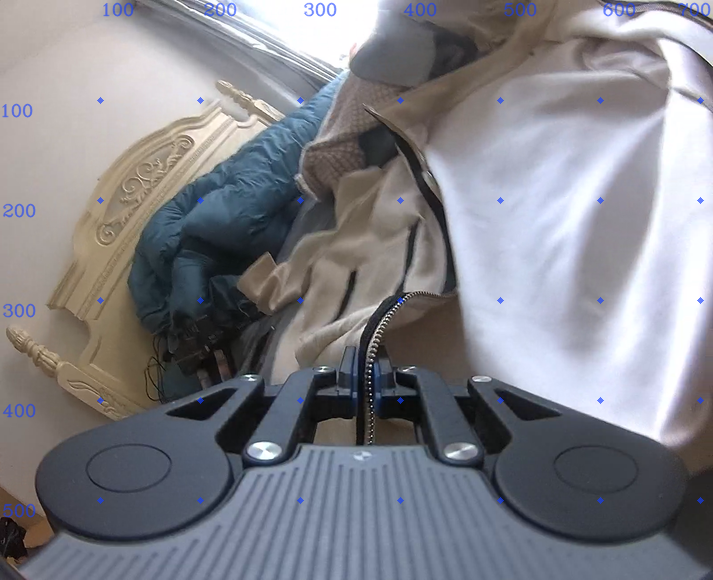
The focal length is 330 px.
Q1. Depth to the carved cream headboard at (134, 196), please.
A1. 1219 mm

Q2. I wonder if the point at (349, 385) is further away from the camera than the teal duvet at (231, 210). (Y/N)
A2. N

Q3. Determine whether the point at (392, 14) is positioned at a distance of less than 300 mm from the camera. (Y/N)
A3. N

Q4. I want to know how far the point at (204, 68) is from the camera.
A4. 1900 mm

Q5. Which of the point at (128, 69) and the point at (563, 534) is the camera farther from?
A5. the point at (128, 69)

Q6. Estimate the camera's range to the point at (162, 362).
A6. 999 mm

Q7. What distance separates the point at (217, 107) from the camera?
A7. 1729 mm

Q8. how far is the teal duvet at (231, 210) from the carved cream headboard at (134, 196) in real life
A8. 720 mm

